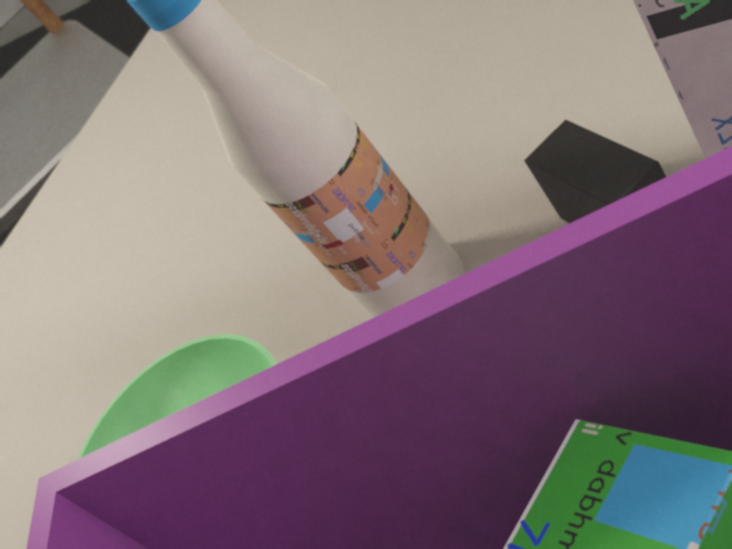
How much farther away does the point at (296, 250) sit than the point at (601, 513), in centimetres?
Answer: 35.8 centimeters
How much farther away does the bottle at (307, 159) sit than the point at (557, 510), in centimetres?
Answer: 15.5 centimeters
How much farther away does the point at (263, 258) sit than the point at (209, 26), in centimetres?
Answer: 23.7 centimeters
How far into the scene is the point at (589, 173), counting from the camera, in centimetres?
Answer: 47.3 centimeters
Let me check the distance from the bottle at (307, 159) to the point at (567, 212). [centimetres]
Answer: 14.6 centimeters
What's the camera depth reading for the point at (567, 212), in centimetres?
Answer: 51.5 centimeters
